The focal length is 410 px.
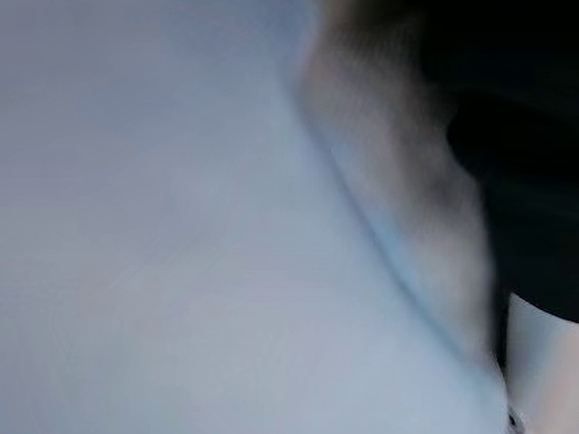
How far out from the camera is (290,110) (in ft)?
0.343

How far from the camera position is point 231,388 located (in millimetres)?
81

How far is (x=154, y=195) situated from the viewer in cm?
7.8

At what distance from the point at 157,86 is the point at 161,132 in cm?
1.3

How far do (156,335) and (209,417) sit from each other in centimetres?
2.0

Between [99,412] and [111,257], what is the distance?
2.7cm

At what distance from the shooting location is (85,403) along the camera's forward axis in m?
0.074

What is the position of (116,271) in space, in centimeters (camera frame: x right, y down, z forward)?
(-3.0, 1.0, 7.5)

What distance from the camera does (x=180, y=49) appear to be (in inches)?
4.04

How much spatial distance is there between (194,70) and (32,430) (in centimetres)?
8.0

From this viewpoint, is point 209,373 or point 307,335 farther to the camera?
point 307,335

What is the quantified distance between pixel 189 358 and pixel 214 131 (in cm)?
5.1

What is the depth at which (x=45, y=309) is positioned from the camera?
73 millimetres

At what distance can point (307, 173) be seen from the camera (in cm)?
11.1

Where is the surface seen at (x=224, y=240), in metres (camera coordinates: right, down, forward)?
(-0.013, 0.005, 0.086)

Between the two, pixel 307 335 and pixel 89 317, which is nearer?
pixel 89 317

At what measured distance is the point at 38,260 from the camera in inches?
2.86

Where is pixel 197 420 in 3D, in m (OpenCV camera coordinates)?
(-0.018, 0.040, 0.080)

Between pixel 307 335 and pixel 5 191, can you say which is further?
pixel 307 335

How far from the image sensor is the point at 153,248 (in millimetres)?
77

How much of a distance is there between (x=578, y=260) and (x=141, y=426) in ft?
0.300
